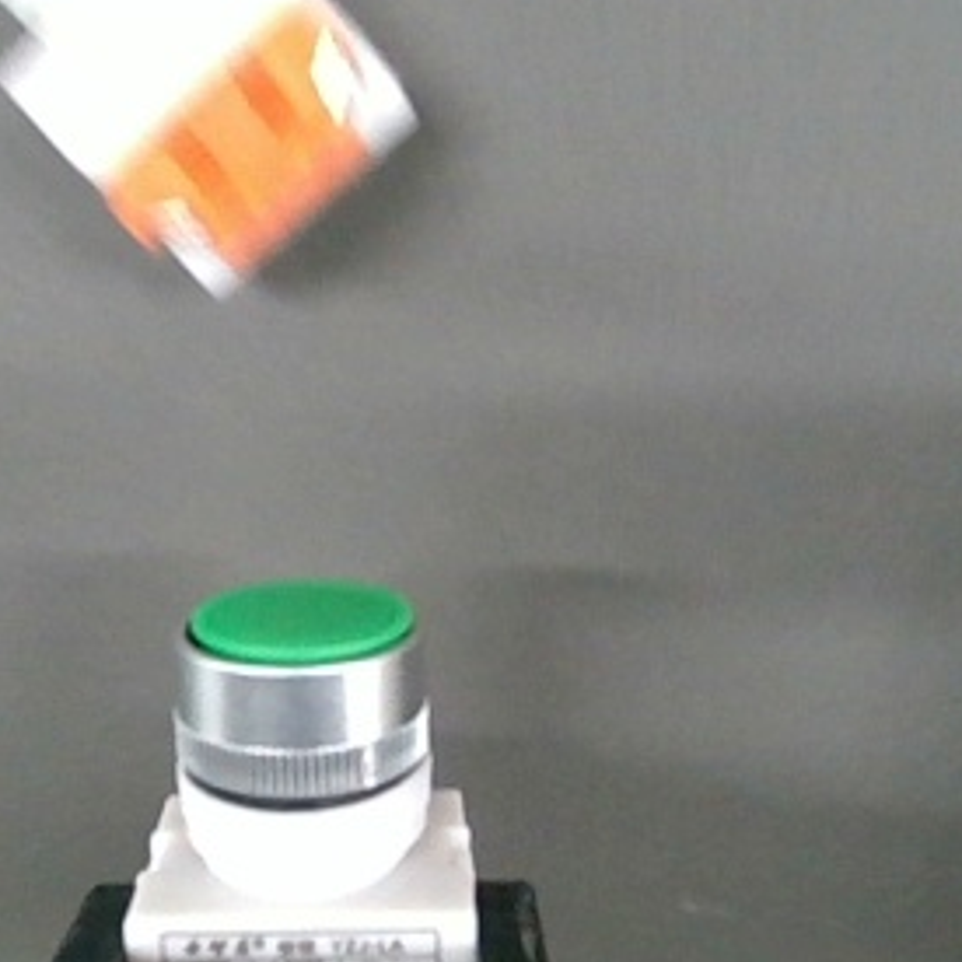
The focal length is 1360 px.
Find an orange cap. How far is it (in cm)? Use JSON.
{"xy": [250, 141], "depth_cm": 16.8}
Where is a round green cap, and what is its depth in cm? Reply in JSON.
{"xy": [302, 624], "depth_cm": 14.6}
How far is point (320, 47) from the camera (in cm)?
16.5
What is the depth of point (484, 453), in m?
0.204
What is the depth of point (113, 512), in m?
0.210
